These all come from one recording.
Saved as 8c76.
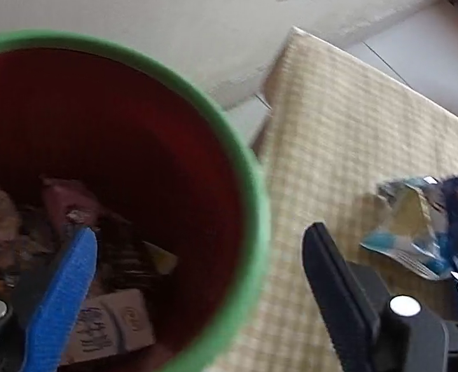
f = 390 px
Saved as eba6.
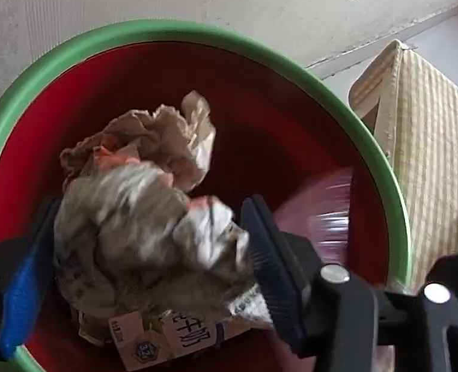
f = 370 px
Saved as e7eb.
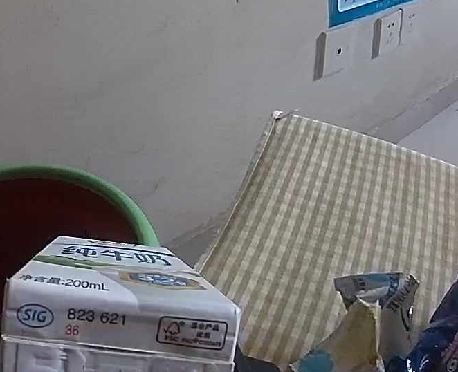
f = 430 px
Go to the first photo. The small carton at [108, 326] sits 0.29 meters from the camera.
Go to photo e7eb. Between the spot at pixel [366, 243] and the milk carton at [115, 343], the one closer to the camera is the milk carton at [115, 343].
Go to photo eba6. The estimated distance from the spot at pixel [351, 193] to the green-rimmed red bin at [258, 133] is 0.09 meters.
